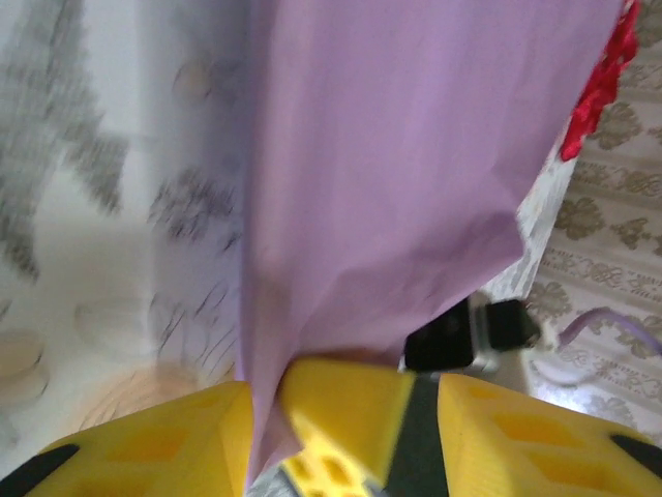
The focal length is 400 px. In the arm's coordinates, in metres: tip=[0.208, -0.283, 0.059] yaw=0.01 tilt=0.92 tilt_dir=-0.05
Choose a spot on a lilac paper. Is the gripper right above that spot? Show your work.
Lilac paper: pixel (410, 116)
Where the gripper would land: (254, 344)
Error right in the image ≈ 0.077 m
Error up in the image ≈ 0.047 m
Image right, in the arm's axes = (cos(yaw), sin(yaw)) = (cos(0.01), sin(0.01)) = (1.000, 0.010)
Image up, in the arm's axes = (-sin(yaw), cos(yaw)) = (-0.010, 1.000)
Move = error right × image right + error up × image up = 0.077 × (1.000, 0.010) + 0.047 × (-0.010, 1.000) = (0.077, 0.048) m
Goal = tip + move = (0.208, -0.283) + (0.077, 0.048) = (0.285, -0.235) m
Length of the move = √(0.077² + 0.048²) = 0.091 m
Lined up (within 0.02 m)? 0.091 ≥ 0.02, so no
